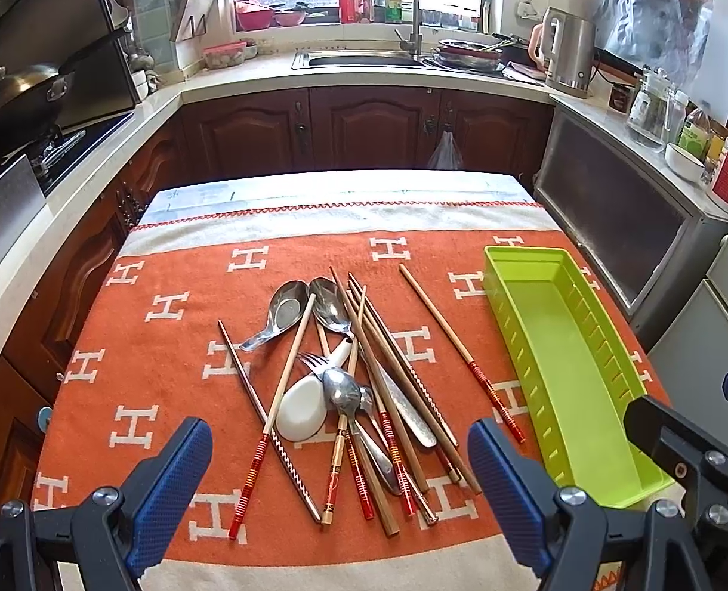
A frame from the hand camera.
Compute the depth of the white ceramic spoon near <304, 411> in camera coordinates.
Close to 281 millimetres.
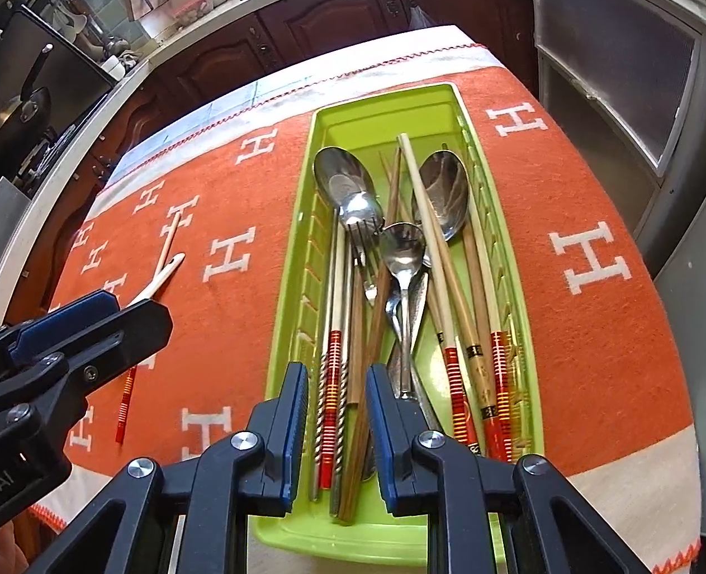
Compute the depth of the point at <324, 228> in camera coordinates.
Close to 227 millimetres.
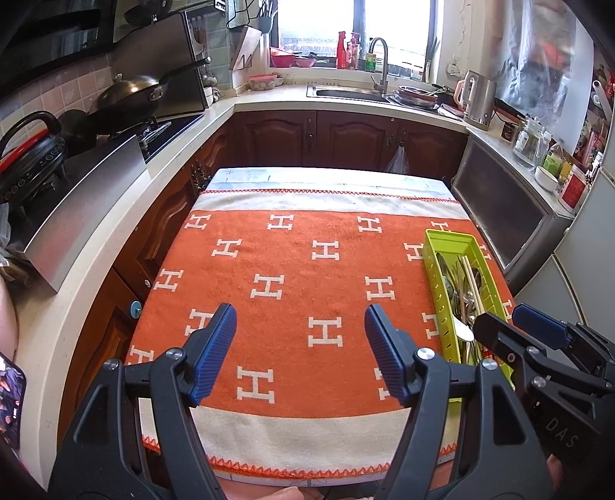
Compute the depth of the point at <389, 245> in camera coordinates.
Close to 418 millimetres.
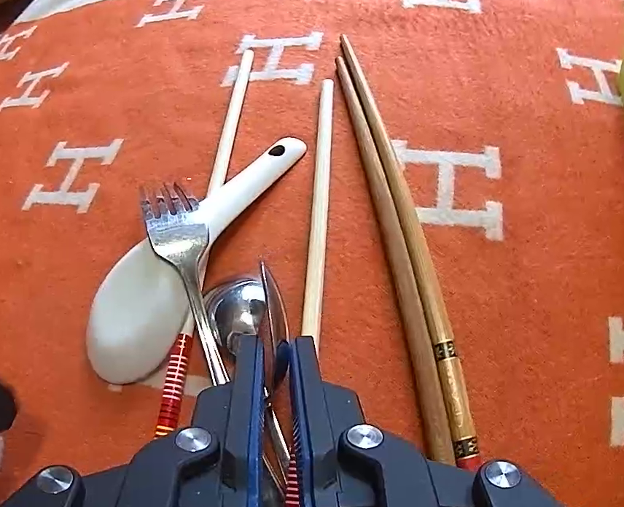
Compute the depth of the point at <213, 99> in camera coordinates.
Close to 207 millimetres.
